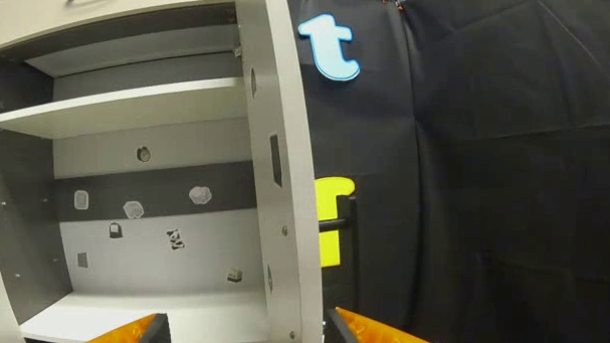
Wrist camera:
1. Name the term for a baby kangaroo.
Joey
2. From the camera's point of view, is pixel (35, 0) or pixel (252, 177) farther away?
I think pixel (252, 177).
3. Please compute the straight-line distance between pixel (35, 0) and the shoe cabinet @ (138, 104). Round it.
The distance is about 0.25 metres.
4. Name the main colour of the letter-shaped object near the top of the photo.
Light blue
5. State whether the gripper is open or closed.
The gripper is open.
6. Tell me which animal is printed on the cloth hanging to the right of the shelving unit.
None, the cloth is plain
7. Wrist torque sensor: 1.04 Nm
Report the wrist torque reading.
1.04 Nm
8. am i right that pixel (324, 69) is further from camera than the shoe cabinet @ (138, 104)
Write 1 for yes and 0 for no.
1
